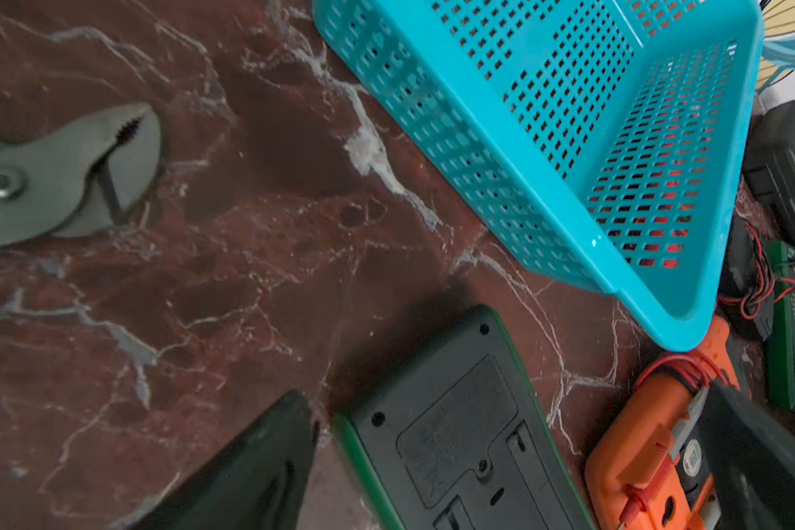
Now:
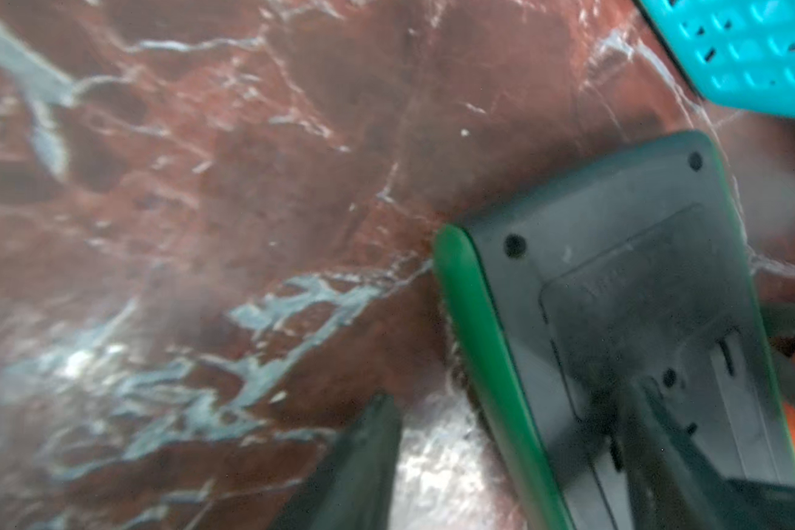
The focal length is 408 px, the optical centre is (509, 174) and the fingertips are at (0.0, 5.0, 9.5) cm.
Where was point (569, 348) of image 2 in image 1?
[417, 468]
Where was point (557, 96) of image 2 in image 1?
[428, 299]
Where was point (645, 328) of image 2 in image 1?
[463, 440]
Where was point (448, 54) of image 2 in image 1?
[362, 289]
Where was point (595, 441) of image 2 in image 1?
[439, 519]
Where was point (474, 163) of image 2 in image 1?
[378, 351]
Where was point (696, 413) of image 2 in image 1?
[503, 480]
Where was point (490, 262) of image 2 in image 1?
[365, 434]
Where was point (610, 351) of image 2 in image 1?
[443, 461]
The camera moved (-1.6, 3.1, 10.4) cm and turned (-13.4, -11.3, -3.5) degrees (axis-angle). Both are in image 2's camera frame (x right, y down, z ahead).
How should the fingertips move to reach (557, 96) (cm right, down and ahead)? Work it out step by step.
Same point in image 1: (428, 299)
Lens distortion: small, but non-square pixels can throw off triangulation
Estimated depth ~ 13.0 cm
Right of the camera ~ 1.5 cm
Down from the camera ~ -2.3 cm
Offset = (right, down, depth) - fingertips = (1.5, -2.3, 13.0) - (0.0, 5.0, 9.5) = (1.5, -7.3, 3.5) cm
Would the fingertips close on that exact spot? no
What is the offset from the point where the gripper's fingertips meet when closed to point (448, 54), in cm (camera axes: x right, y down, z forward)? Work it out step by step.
Same point in image 1: (362, 289)
Lens distortion: small, but non-square pixels can throw off triangulation
Estimated depth ~ 11.3 cm
Right of the camera ~ -1.7 cm
Down from the camera ~ -3.1 cm
Offset = (right, down, depth) - fingertips = (-1.7, -3.1, 11.3) - (0.0, 5.0, 9.5) = (-1.7, -8.1, 1.8) cm
Would the fingertips close on that exact spot? no
